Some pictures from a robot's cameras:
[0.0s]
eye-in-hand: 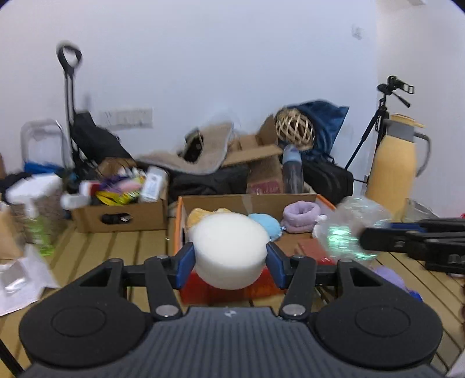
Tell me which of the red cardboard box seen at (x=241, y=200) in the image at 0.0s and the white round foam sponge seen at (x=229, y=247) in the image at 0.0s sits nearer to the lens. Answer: The white round foam sponge.
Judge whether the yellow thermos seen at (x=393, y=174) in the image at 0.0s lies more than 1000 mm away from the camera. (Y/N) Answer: N.
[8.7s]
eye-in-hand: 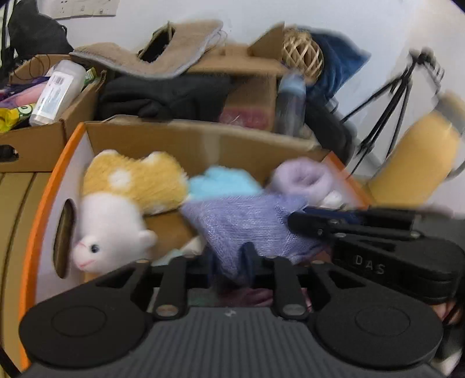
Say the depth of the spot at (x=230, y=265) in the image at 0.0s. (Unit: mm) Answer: ~132 mm.
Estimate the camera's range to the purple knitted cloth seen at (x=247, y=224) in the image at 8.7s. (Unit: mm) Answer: ~172 mm.
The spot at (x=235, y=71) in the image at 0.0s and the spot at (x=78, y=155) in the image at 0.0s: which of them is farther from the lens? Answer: The spot at (x=235, y=71) in the image at 0.0s.
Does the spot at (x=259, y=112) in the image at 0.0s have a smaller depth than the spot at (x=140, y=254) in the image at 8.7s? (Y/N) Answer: N.
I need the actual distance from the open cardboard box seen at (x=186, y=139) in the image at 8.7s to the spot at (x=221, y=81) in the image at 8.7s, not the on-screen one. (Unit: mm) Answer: ~131 mm.
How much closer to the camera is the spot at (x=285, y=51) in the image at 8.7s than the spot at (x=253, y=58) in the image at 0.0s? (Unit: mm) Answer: 284 mm.
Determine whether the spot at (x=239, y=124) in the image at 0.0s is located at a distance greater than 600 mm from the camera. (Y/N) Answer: Y.
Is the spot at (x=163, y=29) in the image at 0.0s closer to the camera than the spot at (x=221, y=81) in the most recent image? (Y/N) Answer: N.
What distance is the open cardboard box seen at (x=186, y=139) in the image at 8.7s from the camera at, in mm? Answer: ~237 mm.
